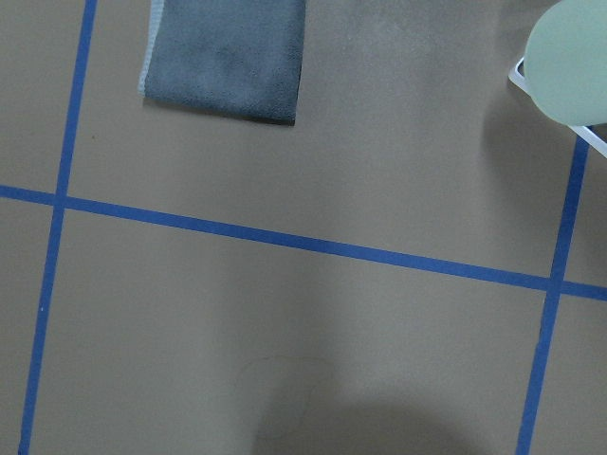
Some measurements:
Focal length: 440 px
| direct distance pixel (258, 356)–pixel (507, 356) (m) | 0.193 |
| distance from camera to pixel (506, 270) (m) | 0.332 |
| pixel (371, 231) observed depth (m) | 0.341 |
| pixel (396, 50) camera depth (m) | 0.335 |
